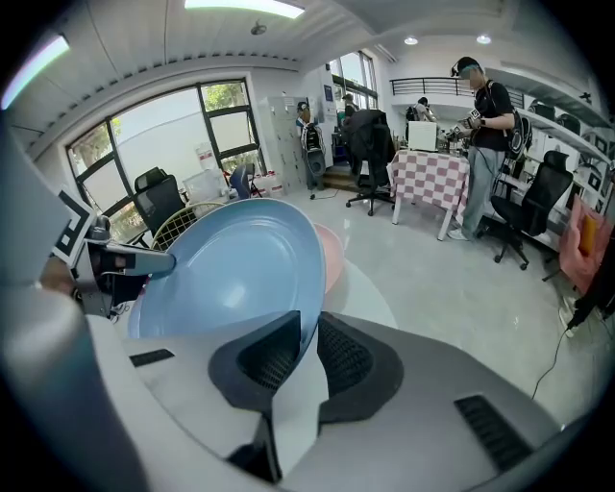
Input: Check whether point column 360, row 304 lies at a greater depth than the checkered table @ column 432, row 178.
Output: No.
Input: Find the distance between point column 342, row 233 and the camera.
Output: 1.48 metres or so.
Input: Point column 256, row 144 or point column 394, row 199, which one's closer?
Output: The closer one is point column 394, row 199.
